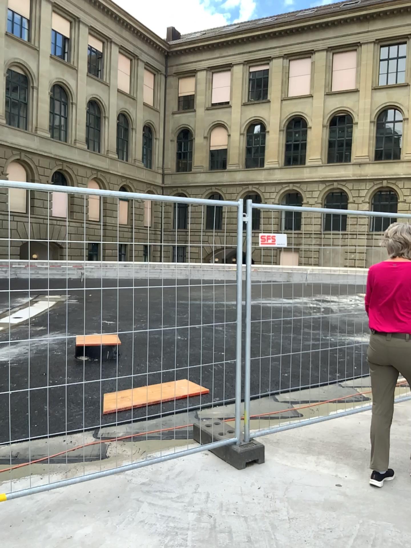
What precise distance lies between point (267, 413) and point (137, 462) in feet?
5.11

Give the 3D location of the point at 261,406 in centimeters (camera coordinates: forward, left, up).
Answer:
(461, -55, -136)

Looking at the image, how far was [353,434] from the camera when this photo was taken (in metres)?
3.95

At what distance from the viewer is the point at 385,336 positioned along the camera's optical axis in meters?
3.11

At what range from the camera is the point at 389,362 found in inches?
121

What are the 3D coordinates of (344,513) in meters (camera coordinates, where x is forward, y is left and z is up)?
(2.76, -0.84, -1.46)

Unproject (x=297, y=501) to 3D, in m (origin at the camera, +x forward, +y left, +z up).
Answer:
(2.90, -0.58, -1.45)

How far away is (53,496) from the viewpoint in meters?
2.90

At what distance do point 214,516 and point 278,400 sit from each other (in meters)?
2.17

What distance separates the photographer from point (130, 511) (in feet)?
9.06

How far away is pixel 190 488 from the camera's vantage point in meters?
3.05

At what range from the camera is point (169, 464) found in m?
3.37

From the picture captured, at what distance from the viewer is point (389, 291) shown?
3.08 meters

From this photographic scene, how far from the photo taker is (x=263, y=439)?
3857 millimetres
